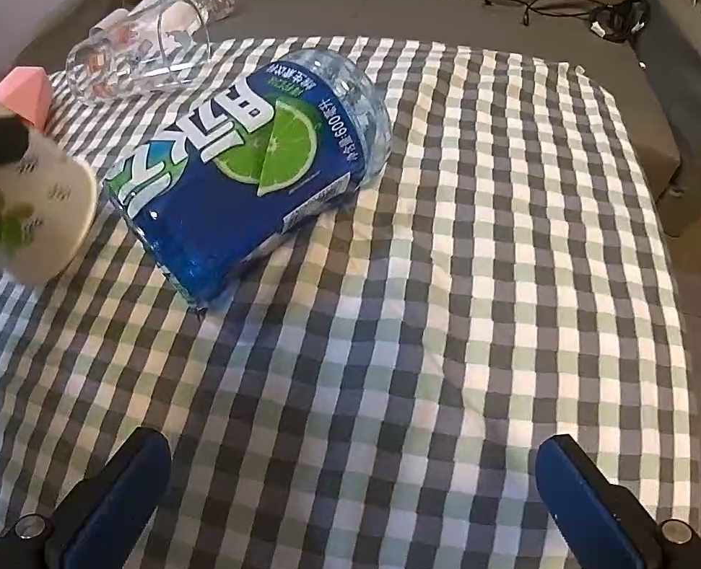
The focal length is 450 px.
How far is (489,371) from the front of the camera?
0.162m

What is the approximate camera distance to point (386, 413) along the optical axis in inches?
6.11

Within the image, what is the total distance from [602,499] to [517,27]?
2.920 feet

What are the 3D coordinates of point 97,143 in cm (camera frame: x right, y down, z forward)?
(-17.8, -10.2, 26.7)

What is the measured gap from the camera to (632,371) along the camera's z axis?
0.510 ft

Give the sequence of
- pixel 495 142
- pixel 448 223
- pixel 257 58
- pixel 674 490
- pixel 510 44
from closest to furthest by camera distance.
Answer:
pixel 674 490 < pixel 448 223 < pixel 495 142 < pixel 257 58 < pixel 510 44

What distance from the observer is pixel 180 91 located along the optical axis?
288 mm

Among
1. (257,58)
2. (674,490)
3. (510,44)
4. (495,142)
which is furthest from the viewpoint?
(510,44)

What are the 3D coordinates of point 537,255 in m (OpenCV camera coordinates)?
(0.085, -0.014, 0.190)

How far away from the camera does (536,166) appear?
0.728 ft

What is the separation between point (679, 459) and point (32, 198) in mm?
289

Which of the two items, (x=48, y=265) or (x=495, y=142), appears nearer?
(x=48, y=265)

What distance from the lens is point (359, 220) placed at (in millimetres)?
206

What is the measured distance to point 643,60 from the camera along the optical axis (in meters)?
0.670

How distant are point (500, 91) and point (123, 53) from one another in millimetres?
253

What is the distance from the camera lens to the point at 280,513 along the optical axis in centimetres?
13.8

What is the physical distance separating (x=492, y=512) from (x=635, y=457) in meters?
0.062

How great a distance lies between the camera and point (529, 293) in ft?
0.589

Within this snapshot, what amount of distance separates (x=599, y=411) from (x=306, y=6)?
0.939 m

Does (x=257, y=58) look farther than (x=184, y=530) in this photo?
Yes

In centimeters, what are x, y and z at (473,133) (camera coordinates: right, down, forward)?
(7.0, -8.7, 23.8)

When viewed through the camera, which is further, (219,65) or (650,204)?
(219,65)

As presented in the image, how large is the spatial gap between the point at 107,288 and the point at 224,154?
103 millimetres
